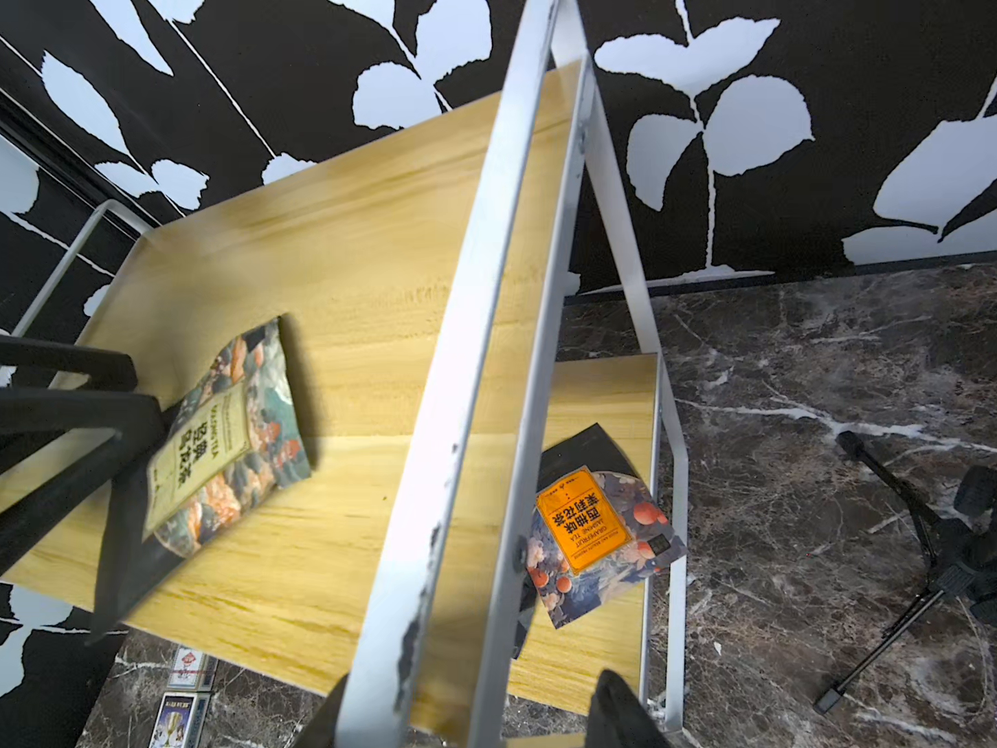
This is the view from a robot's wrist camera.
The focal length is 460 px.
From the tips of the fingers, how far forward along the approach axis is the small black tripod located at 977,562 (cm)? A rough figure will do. 13 centimeters.
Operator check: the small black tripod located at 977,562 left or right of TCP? right
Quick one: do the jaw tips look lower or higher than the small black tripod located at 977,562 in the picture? Lower.
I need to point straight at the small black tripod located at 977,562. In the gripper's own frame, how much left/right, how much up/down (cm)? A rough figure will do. Right: 27 centimeters and down: 8 centimeters.
